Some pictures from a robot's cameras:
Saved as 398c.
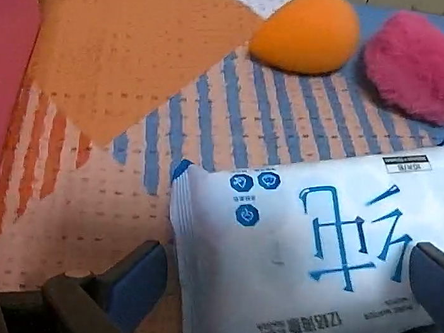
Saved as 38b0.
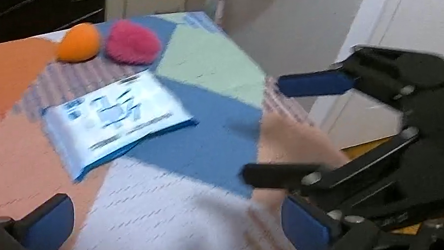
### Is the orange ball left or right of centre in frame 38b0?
left

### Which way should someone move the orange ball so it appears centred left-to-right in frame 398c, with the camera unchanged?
left

